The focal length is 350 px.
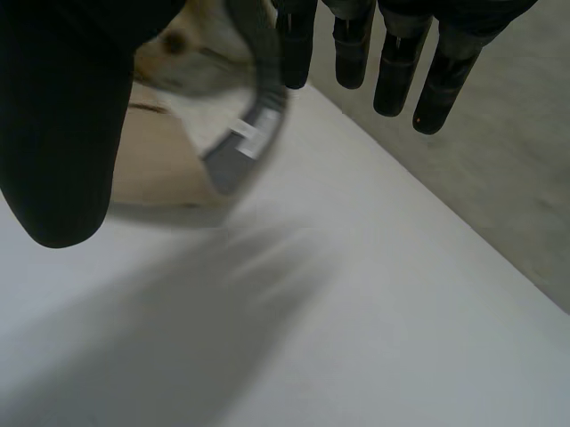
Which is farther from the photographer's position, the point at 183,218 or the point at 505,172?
the point at 505,172

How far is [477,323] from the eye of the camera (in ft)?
1.655

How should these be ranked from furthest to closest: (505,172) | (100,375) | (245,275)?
(505,172) > (245,275) > (100,375)

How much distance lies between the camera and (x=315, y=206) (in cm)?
52.5

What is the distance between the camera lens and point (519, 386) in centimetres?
46.4

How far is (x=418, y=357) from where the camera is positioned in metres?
0.429

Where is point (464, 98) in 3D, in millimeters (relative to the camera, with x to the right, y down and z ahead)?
(315, -194, 600)

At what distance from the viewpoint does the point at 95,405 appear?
28.2cm

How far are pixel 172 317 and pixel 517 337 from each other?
19.66 inches

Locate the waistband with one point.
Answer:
[249, 142]

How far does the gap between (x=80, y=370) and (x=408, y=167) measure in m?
0.608

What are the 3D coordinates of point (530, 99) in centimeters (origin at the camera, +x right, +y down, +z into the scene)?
(39.6, -17.8, 55.4)

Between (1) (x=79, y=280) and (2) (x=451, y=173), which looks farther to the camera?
(2) (x=451, y=173)

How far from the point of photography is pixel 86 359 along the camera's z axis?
296 mm

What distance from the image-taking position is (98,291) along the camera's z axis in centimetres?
33.0

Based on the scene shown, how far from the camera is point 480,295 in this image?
0.542 meters

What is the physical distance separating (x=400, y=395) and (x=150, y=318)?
284mm

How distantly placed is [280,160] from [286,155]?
1.8 centimetres
